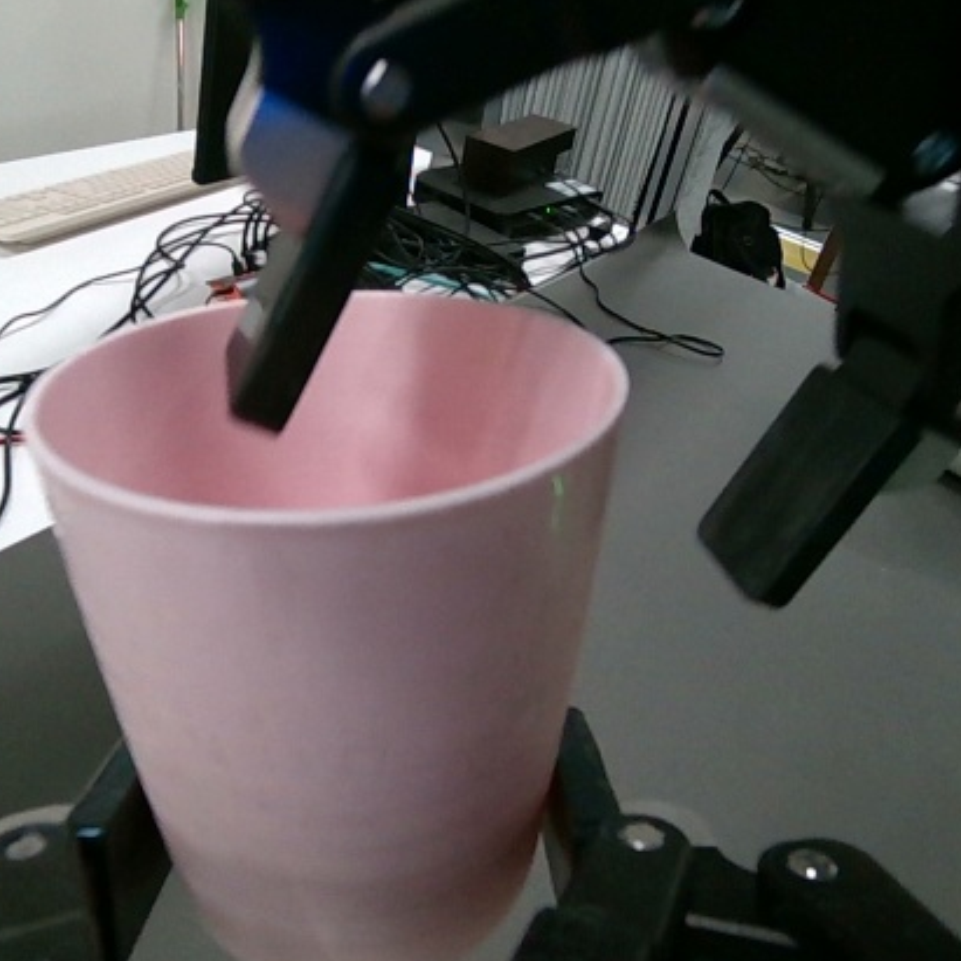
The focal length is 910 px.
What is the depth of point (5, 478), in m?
0.72
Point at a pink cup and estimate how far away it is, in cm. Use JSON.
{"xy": [333, 609], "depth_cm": 8.5}
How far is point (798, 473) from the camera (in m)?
0.17
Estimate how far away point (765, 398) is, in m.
1.02
